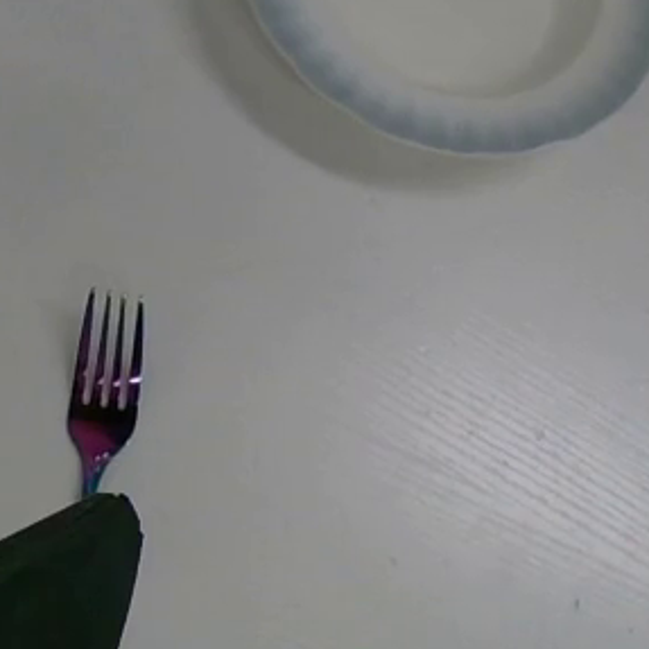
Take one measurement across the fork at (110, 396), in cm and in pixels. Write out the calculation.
True size ≈ 2.6 cm
Edges: (73, 391), (138, 400)
Size in the image = sqrt((138 - 73)^2 + (400 - 391)^2) = 66 px
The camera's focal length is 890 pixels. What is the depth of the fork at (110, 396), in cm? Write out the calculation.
Distance = focal length * true size / size in the image = 890 * 2.6 / 66 = 35.1 cm
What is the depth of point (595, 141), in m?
0.446
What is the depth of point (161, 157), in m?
0.383
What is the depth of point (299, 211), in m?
0.397
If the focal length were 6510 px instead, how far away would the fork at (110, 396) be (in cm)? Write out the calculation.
Distance = focal length * true size / size in the image = 6510 * 2.6 / 66 = 256.5 cm
